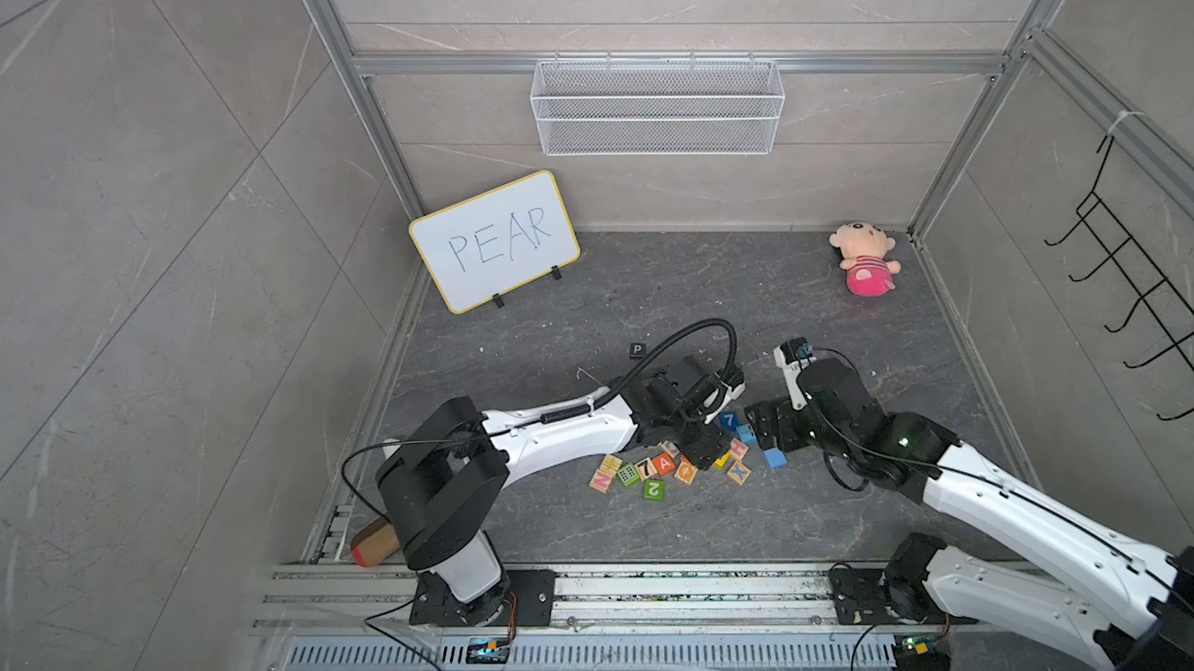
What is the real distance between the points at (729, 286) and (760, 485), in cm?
42.7
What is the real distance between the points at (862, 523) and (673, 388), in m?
0.429
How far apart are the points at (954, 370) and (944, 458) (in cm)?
55.0
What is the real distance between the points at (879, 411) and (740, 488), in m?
0.340
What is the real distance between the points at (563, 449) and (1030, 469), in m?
0.892
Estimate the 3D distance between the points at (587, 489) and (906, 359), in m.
0.661
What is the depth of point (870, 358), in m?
1.020
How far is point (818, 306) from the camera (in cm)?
109.9
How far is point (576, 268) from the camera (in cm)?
115.8
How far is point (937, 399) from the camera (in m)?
0.969
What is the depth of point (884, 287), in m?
1.059
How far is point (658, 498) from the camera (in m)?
0.838
